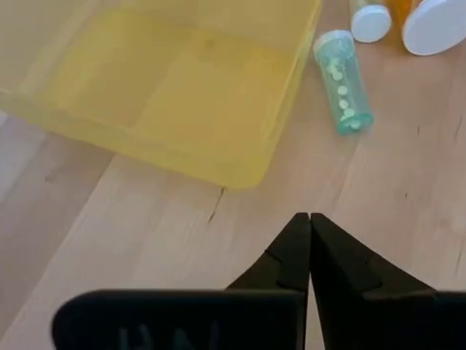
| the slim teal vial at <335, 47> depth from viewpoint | 8.2 in. |
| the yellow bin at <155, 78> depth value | 8.8 in. |
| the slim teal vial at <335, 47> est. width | 0.9 in. |
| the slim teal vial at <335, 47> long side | 2.7 in. |
